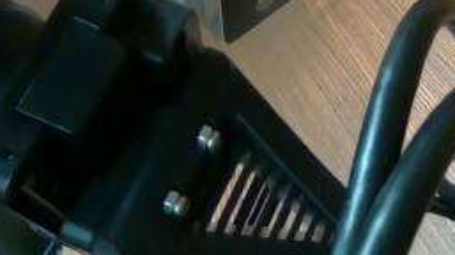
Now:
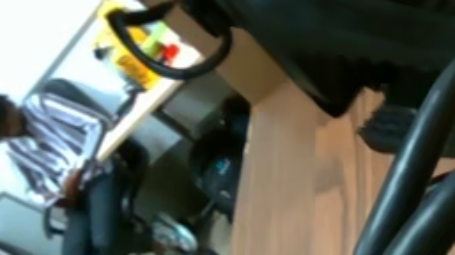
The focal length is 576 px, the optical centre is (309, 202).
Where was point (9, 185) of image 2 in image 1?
out of view
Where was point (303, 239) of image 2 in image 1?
out of view
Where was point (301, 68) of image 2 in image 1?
moved
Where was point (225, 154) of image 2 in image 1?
hidden
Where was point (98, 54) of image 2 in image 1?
out of view
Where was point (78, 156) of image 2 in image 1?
out of view
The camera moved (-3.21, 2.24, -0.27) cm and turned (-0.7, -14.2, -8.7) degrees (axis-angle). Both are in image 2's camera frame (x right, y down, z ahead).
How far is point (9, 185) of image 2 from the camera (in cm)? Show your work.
In image 1: out of view, so can't triangulate
Estimated depth ≈ 282.4 cm
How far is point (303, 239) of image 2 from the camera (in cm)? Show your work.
In image 1: out of view, so can't triangulate
Estimated depth ≈ 57.0 cm
